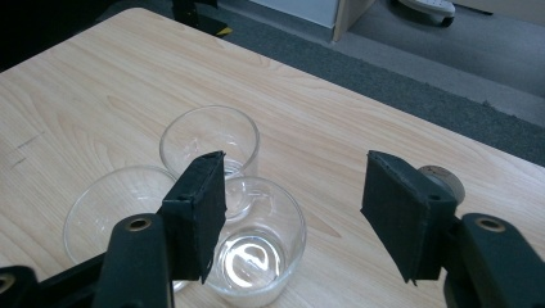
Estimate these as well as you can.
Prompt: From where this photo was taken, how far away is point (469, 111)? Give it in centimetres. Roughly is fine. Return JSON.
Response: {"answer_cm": 118}

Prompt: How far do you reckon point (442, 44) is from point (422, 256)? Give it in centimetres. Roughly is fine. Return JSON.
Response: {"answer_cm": 174}

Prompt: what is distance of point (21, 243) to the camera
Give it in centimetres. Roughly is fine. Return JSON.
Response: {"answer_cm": 24}

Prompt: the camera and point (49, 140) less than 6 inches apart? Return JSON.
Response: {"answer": false}

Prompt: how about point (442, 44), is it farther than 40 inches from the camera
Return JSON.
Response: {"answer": true}

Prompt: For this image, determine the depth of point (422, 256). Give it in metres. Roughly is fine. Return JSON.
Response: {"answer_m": 0.07}

